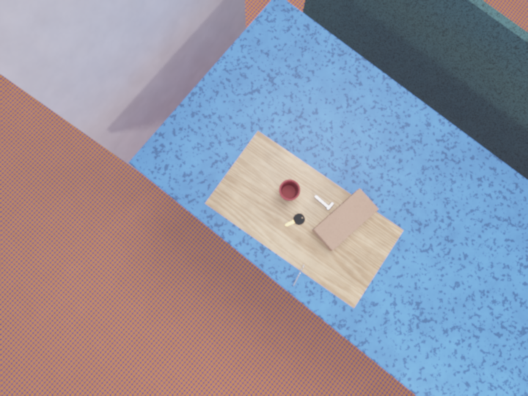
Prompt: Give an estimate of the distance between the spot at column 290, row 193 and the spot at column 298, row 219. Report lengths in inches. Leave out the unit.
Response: 2.4

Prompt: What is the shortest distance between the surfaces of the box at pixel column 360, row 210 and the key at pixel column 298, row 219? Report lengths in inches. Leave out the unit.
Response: 0.9

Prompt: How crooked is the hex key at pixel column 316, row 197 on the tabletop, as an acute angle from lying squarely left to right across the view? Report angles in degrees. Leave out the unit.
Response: 41

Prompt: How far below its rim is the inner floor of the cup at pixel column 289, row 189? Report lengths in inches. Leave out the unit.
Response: 1.1

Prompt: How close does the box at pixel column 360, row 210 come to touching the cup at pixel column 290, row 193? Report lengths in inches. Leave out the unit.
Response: 2.9

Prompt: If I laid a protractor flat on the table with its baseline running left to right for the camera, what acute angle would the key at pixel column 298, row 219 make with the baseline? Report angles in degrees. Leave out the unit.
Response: 44

